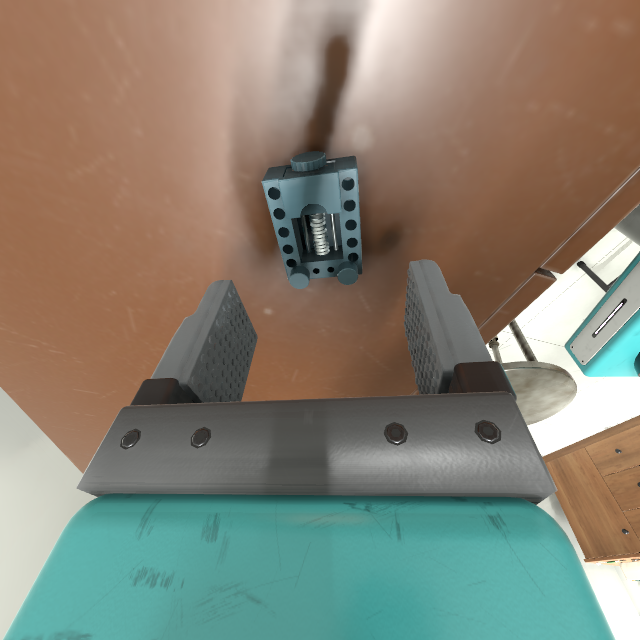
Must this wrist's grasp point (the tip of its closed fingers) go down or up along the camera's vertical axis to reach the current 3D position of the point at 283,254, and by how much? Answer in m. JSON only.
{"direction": "up", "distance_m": 0.027}

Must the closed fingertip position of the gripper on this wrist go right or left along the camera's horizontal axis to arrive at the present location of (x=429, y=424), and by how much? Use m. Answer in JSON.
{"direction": "right", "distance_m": 0.021}

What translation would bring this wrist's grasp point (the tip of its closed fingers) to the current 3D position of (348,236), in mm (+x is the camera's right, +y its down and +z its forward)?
(13, -34, 11)

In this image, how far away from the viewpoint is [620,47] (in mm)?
105

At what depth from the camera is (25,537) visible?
63.0 cm

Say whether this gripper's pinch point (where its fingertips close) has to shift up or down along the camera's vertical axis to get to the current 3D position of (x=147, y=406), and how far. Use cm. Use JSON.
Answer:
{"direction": "down", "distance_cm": 2.9}

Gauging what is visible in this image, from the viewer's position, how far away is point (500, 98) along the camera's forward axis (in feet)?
0.381

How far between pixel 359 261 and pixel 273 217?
0.049m

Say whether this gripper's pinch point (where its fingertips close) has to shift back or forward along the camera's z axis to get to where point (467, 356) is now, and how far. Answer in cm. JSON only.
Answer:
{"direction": "back", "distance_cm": 5.4}

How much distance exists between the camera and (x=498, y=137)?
126mm

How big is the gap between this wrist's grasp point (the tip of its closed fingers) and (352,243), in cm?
4.0

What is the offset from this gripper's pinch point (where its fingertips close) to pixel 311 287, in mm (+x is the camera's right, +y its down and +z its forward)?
(-7, -14, 58)

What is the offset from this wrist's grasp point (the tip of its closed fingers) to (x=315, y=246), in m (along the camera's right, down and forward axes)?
(-0.004, -0.032, 0.022)

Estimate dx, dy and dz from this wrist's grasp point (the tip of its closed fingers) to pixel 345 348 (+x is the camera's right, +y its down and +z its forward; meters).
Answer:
(0.019, 0.030, 0.100)

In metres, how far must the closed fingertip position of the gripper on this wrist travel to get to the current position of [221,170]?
0.082

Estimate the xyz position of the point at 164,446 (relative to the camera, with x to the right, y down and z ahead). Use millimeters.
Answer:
(-35, 29, 65)

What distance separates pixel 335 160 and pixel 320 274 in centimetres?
5.6

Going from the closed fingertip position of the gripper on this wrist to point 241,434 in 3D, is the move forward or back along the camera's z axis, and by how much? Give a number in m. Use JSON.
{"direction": "back", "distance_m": 0.067}

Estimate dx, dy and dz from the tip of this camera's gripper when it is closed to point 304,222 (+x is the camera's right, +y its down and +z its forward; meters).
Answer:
(-0.009, -0.043, 0.017)

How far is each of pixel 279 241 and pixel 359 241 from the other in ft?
0.132
